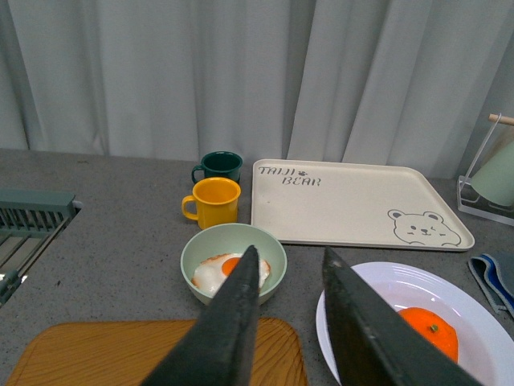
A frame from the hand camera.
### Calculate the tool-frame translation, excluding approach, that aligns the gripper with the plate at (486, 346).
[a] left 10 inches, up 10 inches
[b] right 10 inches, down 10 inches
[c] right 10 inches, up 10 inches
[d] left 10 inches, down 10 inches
b

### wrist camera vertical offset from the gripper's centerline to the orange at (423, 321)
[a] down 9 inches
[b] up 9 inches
a

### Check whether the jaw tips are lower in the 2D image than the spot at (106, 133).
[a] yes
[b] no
a

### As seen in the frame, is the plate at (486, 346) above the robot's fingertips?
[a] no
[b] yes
a

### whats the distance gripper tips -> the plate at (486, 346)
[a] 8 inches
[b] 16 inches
b

